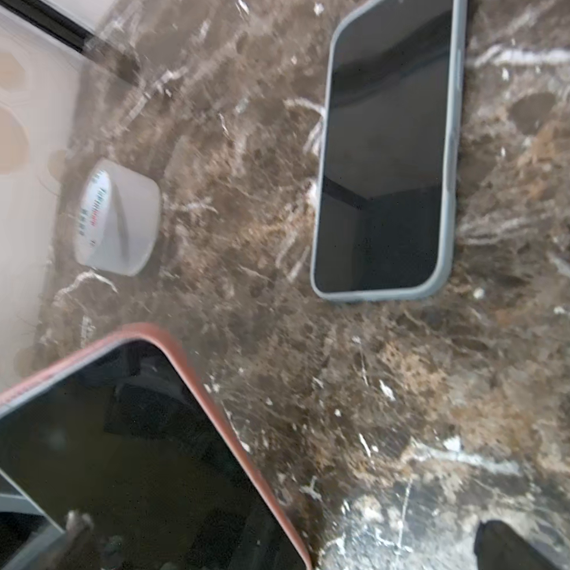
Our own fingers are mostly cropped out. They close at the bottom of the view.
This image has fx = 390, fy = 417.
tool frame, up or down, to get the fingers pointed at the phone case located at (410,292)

up

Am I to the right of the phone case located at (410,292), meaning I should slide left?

no

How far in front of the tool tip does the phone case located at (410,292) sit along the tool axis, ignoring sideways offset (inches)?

roughly 3.8 inches

